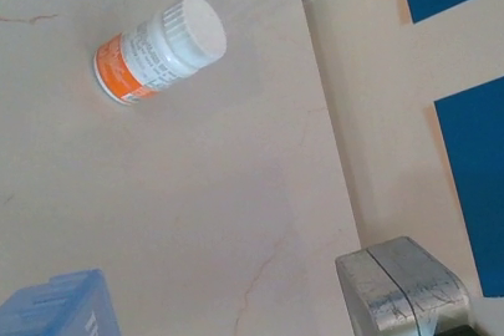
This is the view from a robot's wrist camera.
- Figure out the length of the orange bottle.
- 89 mm
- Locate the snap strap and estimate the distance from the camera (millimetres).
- no snap strap in view
